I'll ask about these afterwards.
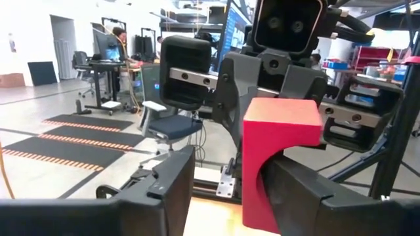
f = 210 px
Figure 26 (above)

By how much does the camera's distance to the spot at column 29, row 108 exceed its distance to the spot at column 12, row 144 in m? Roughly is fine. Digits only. 1.3
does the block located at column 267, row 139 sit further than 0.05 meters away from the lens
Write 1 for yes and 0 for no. 1
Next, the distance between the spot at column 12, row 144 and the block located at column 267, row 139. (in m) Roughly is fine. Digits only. 3.5
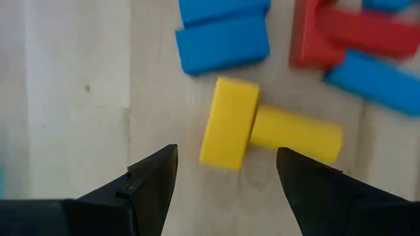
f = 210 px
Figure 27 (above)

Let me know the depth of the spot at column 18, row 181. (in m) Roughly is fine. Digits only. 0.2
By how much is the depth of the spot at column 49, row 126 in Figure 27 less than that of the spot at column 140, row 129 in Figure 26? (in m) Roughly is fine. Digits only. 1.9
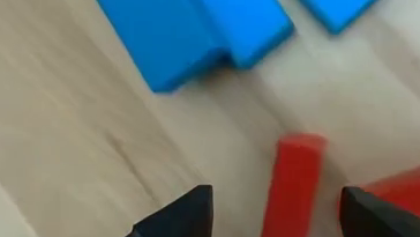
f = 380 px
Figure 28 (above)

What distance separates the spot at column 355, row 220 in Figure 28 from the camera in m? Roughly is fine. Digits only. 0.1
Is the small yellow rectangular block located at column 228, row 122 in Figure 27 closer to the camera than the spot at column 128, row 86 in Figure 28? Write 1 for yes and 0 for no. 1
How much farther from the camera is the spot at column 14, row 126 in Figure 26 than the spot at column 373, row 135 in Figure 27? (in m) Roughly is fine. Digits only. 2.9
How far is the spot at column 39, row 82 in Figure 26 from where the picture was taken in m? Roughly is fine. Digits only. 5.1
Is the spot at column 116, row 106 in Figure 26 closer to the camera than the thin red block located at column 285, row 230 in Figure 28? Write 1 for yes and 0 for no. 0
